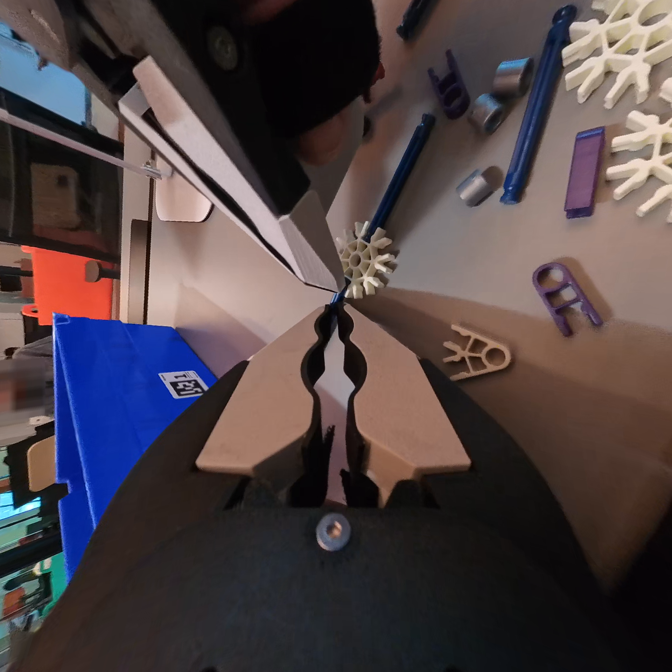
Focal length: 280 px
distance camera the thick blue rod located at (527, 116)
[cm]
9.3
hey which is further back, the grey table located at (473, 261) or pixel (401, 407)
grey table located at (473, 261)
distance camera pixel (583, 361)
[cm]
8.9
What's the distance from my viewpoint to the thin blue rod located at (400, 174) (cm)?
12.4
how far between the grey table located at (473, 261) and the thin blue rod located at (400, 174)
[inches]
2.0
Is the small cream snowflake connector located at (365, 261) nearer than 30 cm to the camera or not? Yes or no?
yes
